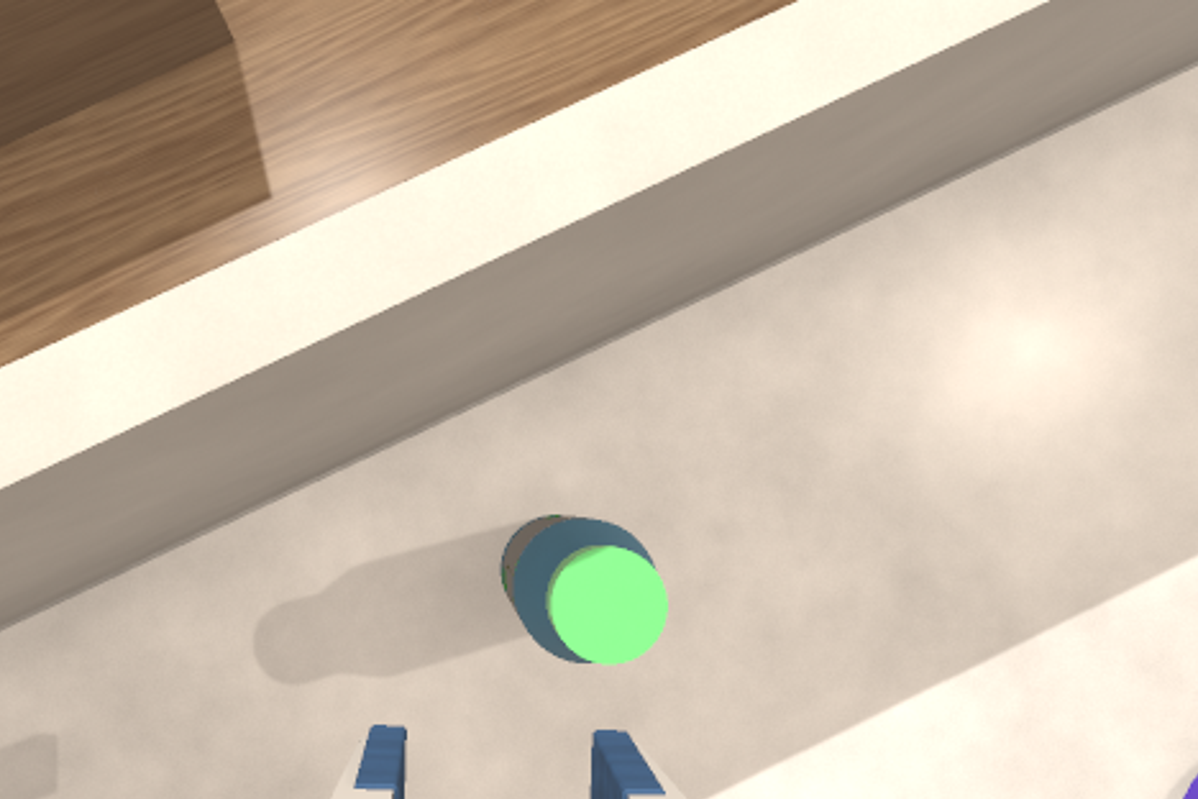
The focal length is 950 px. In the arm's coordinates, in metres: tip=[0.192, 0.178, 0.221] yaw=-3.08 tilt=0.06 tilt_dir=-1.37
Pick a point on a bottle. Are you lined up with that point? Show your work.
Bottle: at (587, 590)
Where the gripper would land: (472, 621)
Error right in the picture: about 0.027 m
Error up in the picture: about 0.025 m
Picture right, in the arm's axes = (cos(yaw), sin(yaw)) = (cos(-3.08), sin(-3.08)) = (-0.998, -0.062)
Picture up, in the arm's axes = (-sin(yaw), cos(yaw)) = (0.062, -0.998)
Move = error right * picture right + error up * picture up = 0.027 * (-0.998, -0.062) + 0.025 * (0.062, -0.998) = (-0.025, -0.027) m
Goal = tip + move = (0.192, 0.178) + (-0.025, -0.027) = (0.167, 0.151) m
Distance to move = sqrt((-0.025)^2 + (-0.027)^2) = 0.037 m
Lined up (within 0.02 m)? 0.037 >= 0.02, so no
